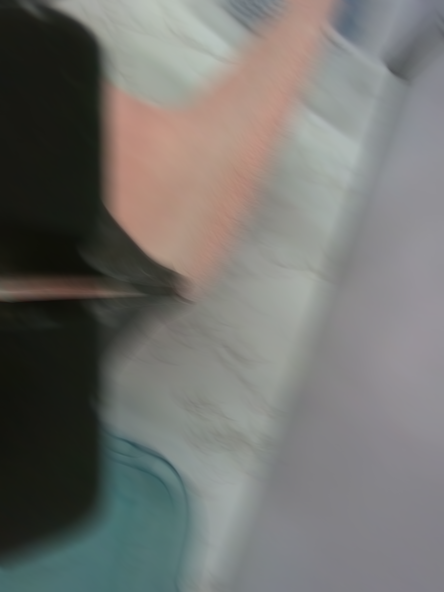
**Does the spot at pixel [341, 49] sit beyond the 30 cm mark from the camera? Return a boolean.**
True

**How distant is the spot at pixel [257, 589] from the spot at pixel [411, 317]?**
33.7 cm

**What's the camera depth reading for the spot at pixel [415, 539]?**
Roughly 27.6 cm from the viewpoint.

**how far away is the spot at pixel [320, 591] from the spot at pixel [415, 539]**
approx 10.9 cm

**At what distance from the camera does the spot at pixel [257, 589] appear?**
The depth is 38.5 cm.

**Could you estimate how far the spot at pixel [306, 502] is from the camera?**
The depth is 38.7 cm.

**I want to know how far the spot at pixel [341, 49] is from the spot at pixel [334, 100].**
I'd say 11.5 cm.

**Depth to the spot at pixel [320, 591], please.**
Roughly 32.2 cm from the viewpoint.

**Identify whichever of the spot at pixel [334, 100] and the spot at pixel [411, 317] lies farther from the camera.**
The spot at pixel [334, 100] is farther.

